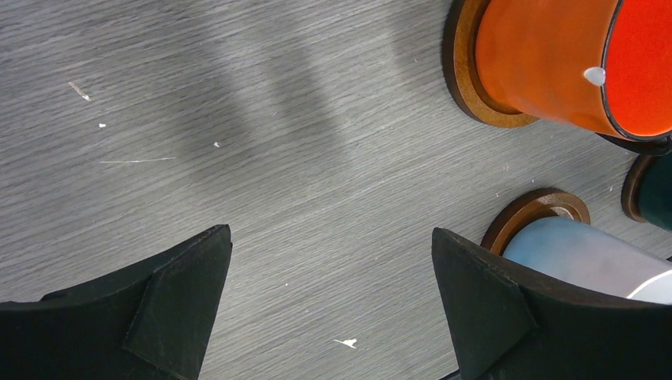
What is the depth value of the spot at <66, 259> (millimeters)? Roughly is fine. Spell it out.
one hundred ninety millimetres
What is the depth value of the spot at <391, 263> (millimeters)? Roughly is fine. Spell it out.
two hundred sixty-one millimetres
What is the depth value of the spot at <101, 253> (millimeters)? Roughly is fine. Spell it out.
one hundred ninety-five millimetres
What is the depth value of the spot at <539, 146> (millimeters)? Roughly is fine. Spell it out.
two hundred sixty-four millimetres
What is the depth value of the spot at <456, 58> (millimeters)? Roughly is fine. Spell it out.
two hundred four millimetres
